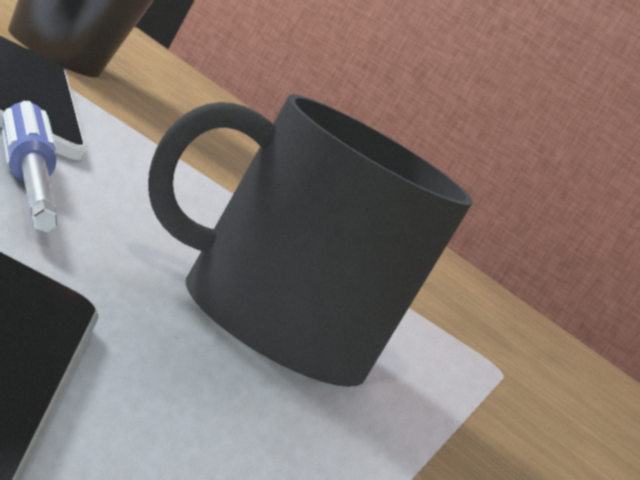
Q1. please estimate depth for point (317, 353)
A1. About 52.6 centimeters

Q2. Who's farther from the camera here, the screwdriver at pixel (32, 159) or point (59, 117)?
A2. Point (59, 117)

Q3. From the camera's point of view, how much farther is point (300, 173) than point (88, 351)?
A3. About 7.6 centimeters

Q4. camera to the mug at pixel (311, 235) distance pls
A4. About 51.4 centimeters

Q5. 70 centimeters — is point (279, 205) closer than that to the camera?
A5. Yes

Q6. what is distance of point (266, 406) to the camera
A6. About 47.8 centimeters

